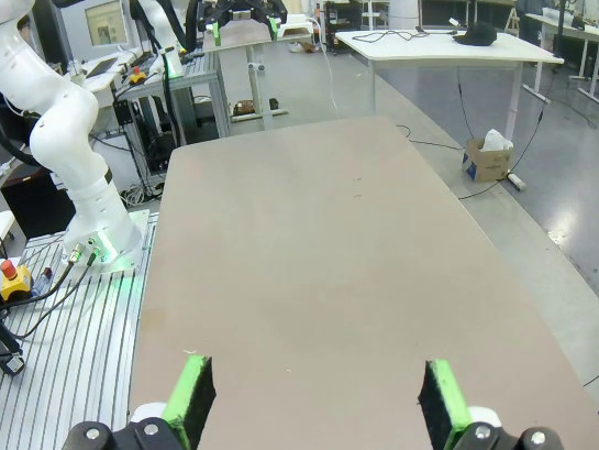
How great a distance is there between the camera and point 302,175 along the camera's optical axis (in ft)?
2.829

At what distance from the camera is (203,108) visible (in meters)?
3.041

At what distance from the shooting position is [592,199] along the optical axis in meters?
2.179

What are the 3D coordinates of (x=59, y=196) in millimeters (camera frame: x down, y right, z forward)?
(-183, -1402, 2022)

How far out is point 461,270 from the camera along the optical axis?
607mm

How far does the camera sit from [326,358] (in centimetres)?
50.4

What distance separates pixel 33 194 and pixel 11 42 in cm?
171.5

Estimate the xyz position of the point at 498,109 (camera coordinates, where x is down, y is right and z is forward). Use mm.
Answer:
(-1092, 1852, 3269)

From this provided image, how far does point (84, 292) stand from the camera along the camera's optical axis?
2.735 ft

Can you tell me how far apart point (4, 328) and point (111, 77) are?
2061 millimetres

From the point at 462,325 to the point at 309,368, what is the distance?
0.227 m

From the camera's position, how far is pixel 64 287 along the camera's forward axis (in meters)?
0.840

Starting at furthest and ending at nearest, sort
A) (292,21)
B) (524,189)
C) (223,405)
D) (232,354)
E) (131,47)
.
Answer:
(131,47) → (524,189) → (292,21) → (232,354) → (223,405)

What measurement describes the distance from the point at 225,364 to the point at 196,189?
46.3cm

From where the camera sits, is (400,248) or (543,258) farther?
(543,258)

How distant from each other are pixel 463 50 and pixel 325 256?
5.153 feet

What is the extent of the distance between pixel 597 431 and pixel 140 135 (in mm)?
2584

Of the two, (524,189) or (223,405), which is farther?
(524,189)

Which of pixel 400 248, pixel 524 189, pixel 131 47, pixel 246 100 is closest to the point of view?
pixel 400 248

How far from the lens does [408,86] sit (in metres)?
3.889

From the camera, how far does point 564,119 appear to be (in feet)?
10.377

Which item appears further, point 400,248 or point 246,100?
point 246,100

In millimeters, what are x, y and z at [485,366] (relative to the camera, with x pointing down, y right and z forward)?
(186, 249, 464)
